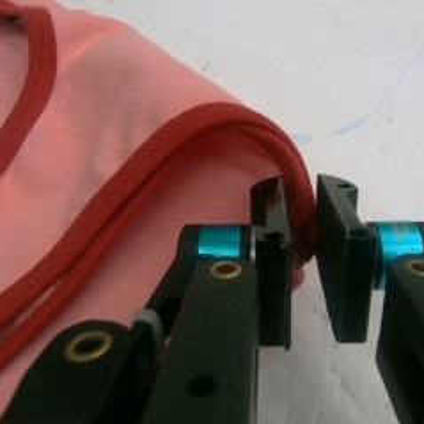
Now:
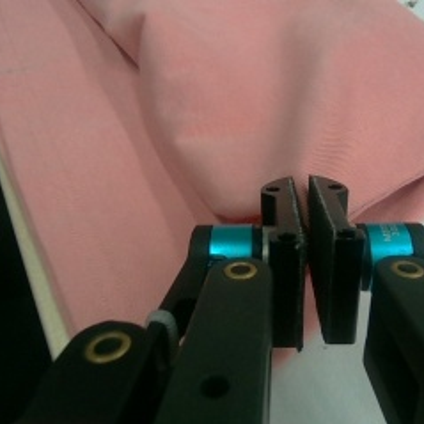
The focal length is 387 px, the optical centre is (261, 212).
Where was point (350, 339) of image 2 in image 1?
on the gripper
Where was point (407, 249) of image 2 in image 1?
on the gripper
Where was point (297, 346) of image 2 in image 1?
on the gripper
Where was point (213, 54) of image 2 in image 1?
out of view
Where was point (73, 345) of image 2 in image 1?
on the gripper
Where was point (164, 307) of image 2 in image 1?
on the gripper
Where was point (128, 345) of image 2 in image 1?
on the gripper
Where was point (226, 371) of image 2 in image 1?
on the gripper
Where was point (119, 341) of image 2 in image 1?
on the gripper
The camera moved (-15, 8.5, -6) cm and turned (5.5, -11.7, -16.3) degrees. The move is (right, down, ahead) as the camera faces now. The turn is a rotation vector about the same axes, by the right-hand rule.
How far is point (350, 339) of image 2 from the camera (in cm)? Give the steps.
Match in image 1: it moves with the camera, so can't triangulate
Depth by eye ≈ 8.4 cm
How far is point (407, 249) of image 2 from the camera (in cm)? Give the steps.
Match in image 1: it moves with the camera, so can't triangulate
Depth by eye ≈ 8.2 cm
